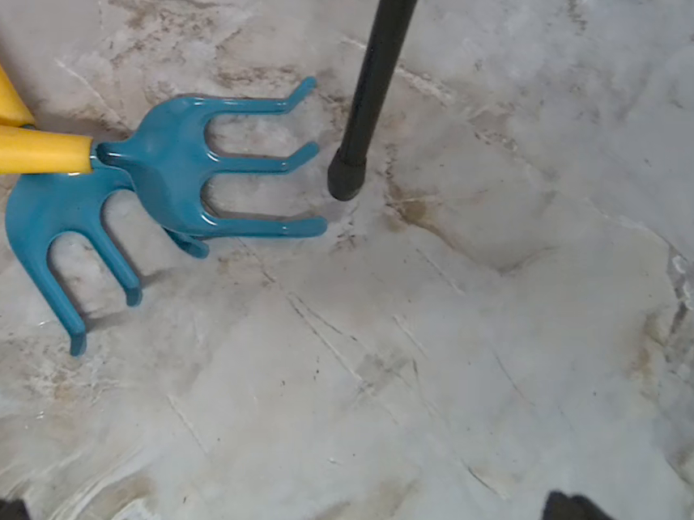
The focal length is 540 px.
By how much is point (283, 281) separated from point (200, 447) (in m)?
0.080

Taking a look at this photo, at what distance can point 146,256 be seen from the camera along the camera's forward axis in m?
0.263

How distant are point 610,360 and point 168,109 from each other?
0.795 feet

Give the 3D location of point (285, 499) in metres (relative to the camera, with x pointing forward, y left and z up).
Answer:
(0.249, 0.029, -0.099)

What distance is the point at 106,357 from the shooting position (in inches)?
9.92

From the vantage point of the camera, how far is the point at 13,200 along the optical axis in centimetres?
25.0

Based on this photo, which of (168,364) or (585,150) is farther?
(585,150)

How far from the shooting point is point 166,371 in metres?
0.254

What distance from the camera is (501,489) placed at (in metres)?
0.259

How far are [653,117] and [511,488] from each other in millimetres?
192

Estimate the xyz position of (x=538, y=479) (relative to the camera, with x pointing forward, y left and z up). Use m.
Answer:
(0.262, -0.083, -0.090)

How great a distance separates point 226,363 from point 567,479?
0.161 meters

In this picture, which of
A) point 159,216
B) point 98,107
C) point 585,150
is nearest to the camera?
point 159,216

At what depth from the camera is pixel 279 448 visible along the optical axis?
0.830 feet

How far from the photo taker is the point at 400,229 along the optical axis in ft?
0.910

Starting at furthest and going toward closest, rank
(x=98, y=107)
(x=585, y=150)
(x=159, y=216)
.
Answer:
(x=585, y=150) → (x=98, y=107) → (x=159, y=216)

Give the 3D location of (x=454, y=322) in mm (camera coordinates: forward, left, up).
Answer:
(272, -50, -27)

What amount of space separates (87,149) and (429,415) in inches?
7.82

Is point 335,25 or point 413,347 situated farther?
point 335,25

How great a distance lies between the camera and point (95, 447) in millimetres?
244

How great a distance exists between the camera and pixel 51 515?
0.238 m

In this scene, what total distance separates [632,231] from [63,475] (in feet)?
0.962

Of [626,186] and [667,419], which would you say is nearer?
[667,419]
